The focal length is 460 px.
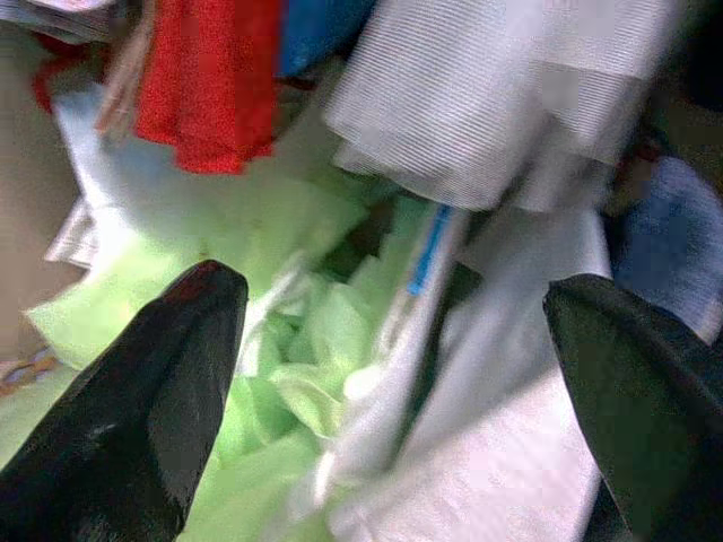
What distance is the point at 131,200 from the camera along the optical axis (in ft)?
0.958

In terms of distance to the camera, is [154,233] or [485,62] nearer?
[485,62]

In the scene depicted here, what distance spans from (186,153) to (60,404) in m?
0.136

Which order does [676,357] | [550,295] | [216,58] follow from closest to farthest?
[676,357] → [550,295] → [216,58]

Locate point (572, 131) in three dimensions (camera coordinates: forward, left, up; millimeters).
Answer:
(151, -71, 45)

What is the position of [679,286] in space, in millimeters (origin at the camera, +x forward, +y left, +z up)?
(171, -121, -8)

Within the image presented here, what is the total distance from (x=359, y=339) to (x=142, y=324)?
0.222m

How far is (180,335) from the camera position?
67 millimetres

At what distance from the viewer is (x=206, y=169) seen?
0.581ft

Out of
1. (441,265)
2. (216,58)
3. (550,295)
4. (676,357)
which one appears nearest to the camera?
(676,357)

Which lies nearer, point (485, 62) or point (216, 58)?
point (485, 62)

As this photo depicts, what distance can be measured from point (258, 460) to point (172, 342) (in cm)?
31.6

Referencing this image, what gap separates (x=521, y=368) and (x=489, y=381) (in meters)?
0.024

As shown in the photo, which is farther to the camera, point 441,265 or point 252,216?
point 252,216

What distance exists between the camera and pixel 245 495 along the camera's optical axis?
13.11 inches

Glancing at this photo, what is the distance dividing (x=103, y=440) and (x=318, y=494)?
0.815 feet

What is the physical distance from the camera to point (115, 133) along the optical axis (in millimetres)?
205

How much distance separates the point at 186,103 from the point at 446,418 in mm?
190

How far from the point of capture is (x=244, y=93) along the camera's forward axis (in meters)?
0.179

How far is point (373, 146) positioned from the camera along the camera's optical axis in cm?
14.2

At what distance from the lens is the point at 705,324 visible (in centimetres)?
16.6

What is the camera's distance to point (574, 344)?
9.2 cm

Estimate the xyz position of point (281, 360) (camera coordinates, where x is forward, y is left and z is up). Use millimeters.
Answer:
(449, 80, -94)
